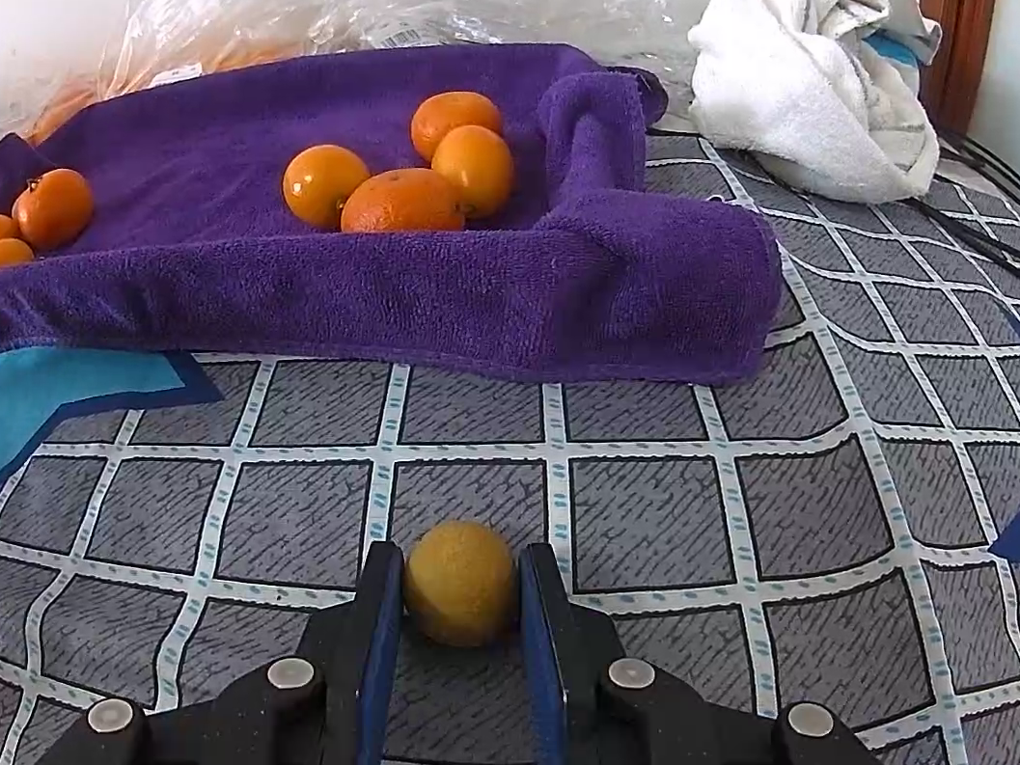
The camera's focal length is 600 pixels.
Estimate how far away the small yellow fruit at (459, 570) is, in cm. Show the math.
Real size ≈ 2.5 cm
Edge pixels: (459, 520), (459, 647)
Apparent size = 647 − 520 = 127 px
Depth = focal length × real size ÷ apparent size = 600 × 2.5 ÷ 127 = 11.8 cm
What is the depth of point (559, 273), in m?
0.15
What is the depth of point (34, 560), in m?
0.13
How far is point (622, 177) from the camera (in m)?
0.19
